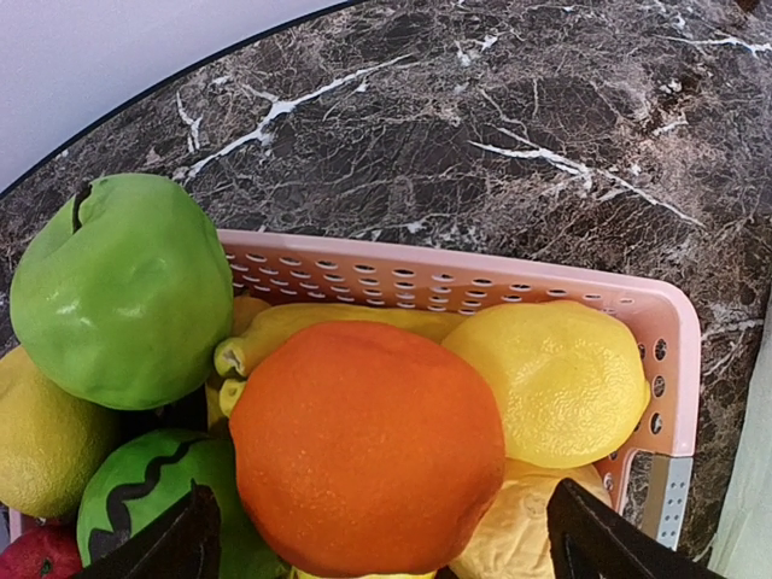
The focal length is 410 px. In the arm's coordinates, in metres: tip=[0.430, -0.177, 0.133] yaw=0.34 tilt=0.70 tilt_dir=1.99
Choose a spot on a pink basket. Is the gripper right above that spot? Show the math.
Pink basket: pixel (282, 268)
Where the gripper would land: (385, 510)
Offset right in the image ≈ -0.043 m
Offset up in the image ≈ 0.081 m
Image right, in the arm's axes = (cos(yaw), sin(yaw)) = (cos(0.34), sin(0.34)) = (0.943, 0.333)
Image up, in the arm's axes = (-sin(yaw), cos(yaw)) = (-0.333, 0.943)
Move = offset right × image right + offset up × image up = -0.043 × (0.943, 0.333) + 0.081 × (-0.333, 0.943) = (-0.068, 0.062) m
Target = tip + move = (0.430, -0.177) + (-0.068, 0.062) = (0.362, -0.115) m
Length of the move = √((-0.068)² + 0.062²) = 0.092 m
Lined up (within 0.02 m)? 0.092 ≥ 0.02, so no
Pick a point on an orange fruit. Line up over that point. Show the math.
Orange fruit: pixel (368, 434)
Where the gripper would land: (385, 510)
Offset right in the image ≈ -0.002 m
Offset up in the image ≈ 0.021 m
Image right, in the arm's axes = (cos(yaw), sin(yaw)) = (cos(0.34), sin(0.34)) = (0.943, 0.333)
Image up, in the arm's axes = (-sin(yaw), cos(yaw)) = (-0.333, 0.943)
Move = offset right × image right + offset up × image up = -0.002 × (0.943, 0.333) + 0.021 × (-0.333, 0.943) = (-0.009, 0.019) m
Target = tip + move = (0.430, -0.177) + (-0.009, 0.019) = (0.421, -0.158) m
Length of the move = √((-0.009)² + 0.019²) = 0.021 m
Lined up before moving (within 0.02 m)? 0.021 ≥ 0.02, so no
